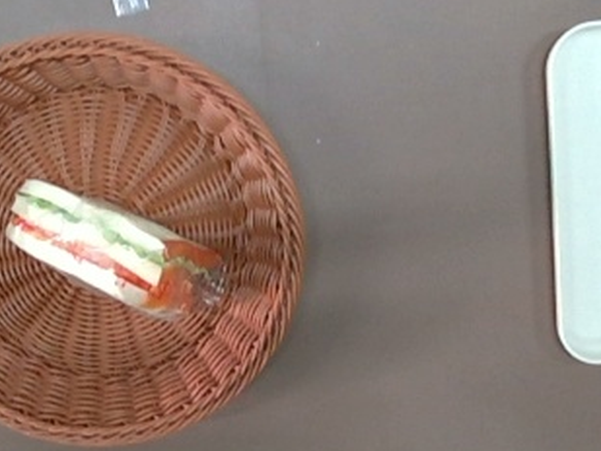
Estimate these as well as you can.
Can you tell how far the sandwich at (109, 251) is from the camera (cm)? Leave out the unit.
46.7
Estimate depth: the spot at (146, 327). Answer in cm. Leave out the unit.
57.1
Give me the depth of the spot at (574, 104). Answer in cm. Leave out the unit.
58.3
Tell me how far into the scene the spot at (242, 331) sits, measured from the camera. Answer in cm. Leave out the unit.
55.4
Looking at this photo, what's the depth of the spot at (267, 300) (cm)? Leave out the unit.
54.0
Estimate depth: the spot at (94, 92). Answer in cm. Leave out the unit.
53.6
